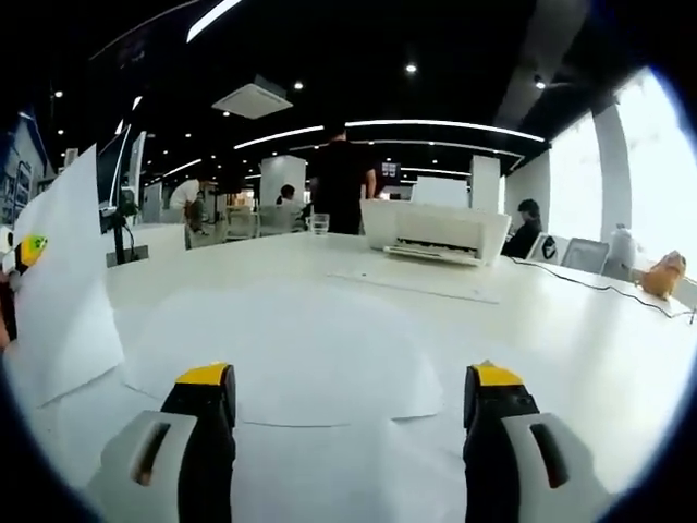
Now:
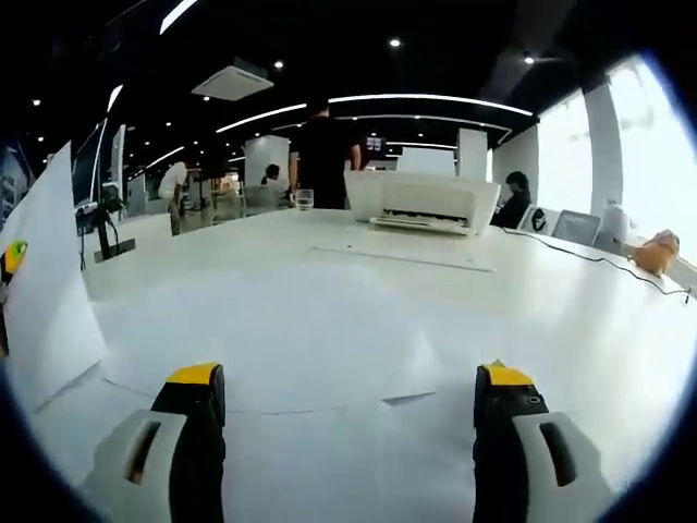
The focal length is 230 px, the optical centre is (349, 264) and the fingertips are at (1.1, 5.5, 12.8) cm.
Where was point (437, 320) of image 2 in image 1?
[443, 349]
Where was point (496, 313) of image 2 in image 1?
[499, 342]
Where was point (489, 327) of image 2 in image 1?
[491, 355]
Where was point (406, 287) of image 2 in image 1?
[417, 316]
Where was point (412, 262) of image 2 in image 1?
[422, 292]
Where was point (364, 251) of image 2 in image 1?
[377, 280]
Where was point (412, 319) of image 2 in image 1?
[420, 347]
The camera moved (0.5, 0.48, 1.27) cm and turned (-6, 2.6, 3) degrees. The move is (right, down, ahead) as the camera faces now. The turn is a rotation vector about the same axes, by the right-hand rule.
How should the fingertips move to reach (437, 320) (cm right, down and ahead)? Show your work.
Same point in image 1: (443, 349)
Lens distortion: too large to triangulate
Depth ≈ 17.3 cm
Right of the camera ≈ 7.1 cm
Down from the camera ≈ 4.5 cm
From the fingertips = (right, down, depth) − fingertips = (7.1, 4.5, 17.3) − (1.1, 5.5, 12.8) = (6.0, -1.0, 4.5) cm
Is that point where the fingertips would close? no
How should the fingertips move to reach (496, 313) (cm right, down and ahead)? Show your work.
Same point in image 1: (499, 342)
Lens distortion: too large to triangulate
Depth ≈ 17.8 cm
Right of the camera ≈ 13.6 cm
Down from the camera ≈ 4.5 cm
From the fingertips = (right, down, depth) − fingertips = (13.6, 4.5, 17.8) − (1.1, 5.5, 12.8) = (12.5, -1.0, 5.0) cm
Is that point where the fingertips would close? no
